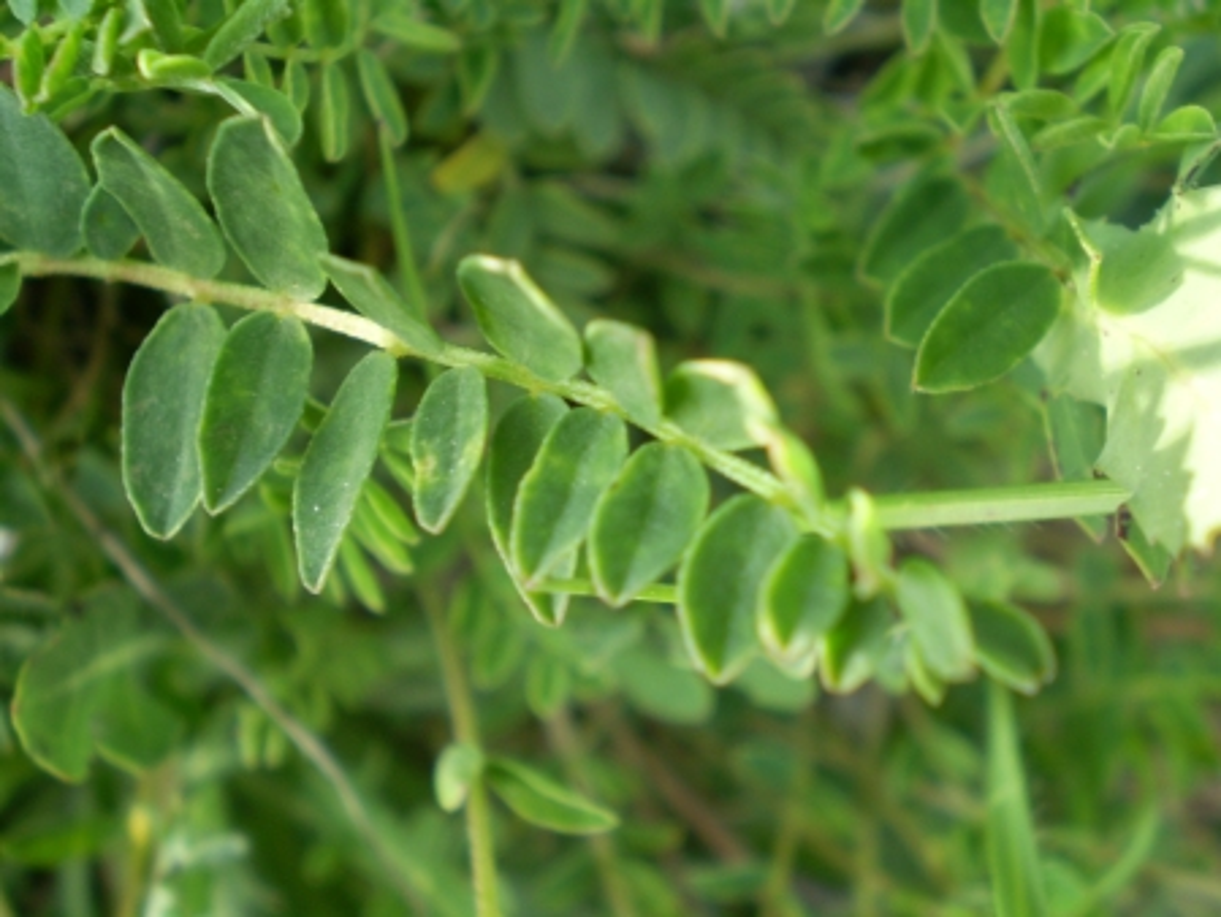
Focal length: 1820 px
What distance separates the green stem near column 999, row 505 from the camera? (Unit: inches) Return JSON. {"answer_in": 4.3}
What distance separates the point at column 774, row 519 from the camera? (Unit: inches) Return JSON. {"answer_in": 4.3}
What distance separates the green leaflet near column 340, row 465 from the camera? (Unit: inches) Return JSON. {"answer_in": 4.7}
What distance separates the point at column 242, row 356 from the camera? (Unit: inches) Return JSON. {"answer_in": 4.8}
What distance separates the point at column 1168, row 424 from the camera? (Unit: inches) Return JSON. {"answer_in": 4.5}
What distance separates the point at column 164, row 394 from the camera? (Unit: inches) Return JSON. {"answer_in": 4.9}
